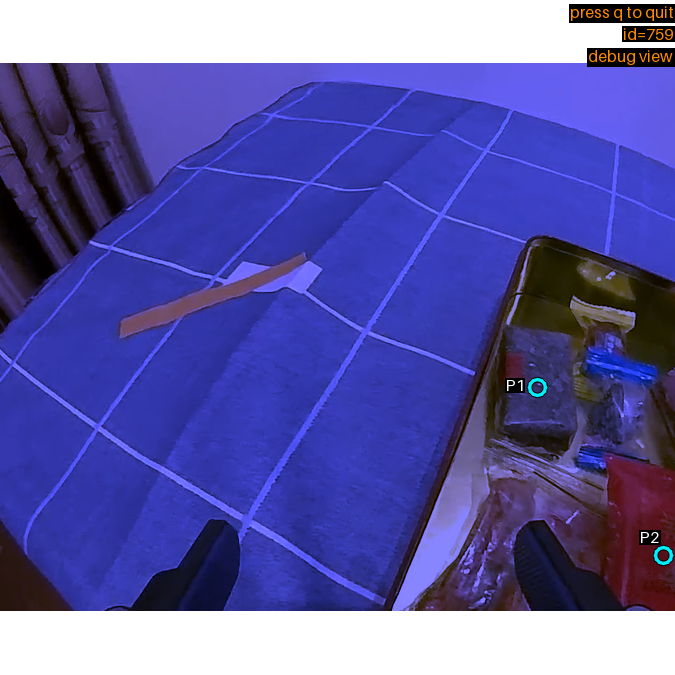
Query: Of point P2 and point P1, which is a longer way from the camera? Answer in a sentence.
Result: That would be point P1.
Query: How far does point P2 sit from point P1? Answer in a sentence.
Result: I get 9.6 centimetres.
